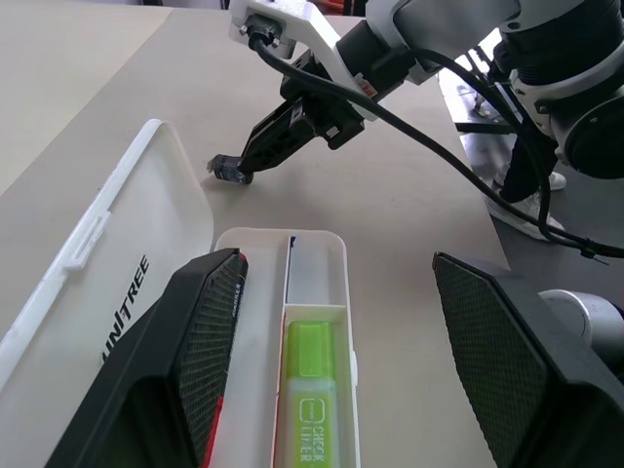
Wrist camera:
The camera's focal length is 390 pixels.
Input: How much larger is the depth of the surface at (348, 121) than that of the surface at (359, 435)? (in cm) Format: JSON
Output: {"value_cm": 7.6}
Input: In this image, which is closer: the surface at (319, 392) or the surface at (162, 327)? Format: JSON
Output: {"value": "surface at (162, 327)"}
Input: distance camera the surface at (256, 251)
(in cm) Format: JSON
Output: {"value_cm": 26.7}
Input: Tell me the distance from the viewpoint to the surface at (474, 39). (in cm) Format: JSON
Output: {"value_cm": 22.8}
Input: What is the true 3D distance from the surface at (348, 121) to the surface at (319, 392)? (in cm) Format: JSON
Output: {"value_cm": 18.3}
Input: Camera-to-surface at (200, 429) range? (in cm) Format: JSON
Output: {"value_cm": 7.0}
Input: Between the surface at (256, 251) and the surface at (359, 435), how far is it? (in cm) Format: JSON
Output: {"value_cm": 13.2}
